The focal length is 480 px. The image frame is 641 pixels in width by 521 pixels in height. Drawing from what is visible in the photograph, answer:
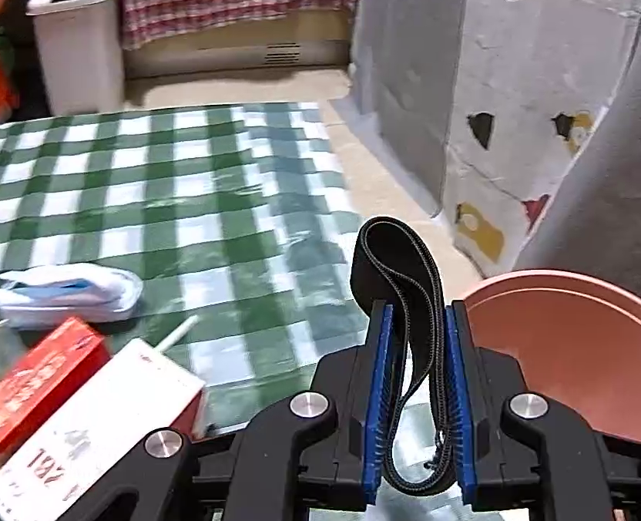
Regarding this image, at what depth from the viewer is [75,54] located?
33.80 inches

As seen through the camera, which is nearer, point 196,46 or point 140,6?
point 140,6

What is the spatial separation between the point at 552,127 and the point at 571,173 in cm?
10.4

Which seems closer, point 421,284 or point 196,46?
point 421,284

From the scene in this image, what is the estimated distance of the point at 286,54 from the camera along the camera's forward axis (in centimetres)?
127.5

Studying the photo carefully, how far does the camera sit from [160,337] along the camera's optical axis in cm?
27.8

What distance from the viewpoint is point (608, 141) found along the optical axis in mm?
372

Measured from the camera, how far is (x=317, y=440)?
7.8 cm

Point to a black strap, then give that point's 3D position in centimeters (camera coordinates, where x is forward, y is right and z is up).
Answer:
[404,303], at (12.2, 2.1, -1.1)

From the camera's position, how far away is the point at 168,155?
1.370ft

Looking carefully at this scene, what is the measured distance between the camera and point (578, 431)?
65 mm

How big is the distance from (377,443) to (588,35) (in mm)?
521

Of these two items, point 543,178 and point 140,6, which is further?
point 140,6

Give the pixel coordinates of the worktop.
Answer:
(126, 187)

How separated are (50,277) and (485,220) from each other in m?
0.620

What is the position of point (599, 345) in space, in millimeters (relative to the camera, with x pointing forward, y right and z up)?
(379, 251, -87)

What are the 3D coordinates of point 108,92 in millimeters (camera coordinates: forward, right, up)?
(967, -505, 359)

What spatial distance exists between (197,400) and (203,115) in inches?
13.38

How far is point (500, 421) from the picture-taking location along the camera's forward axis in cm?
7.5
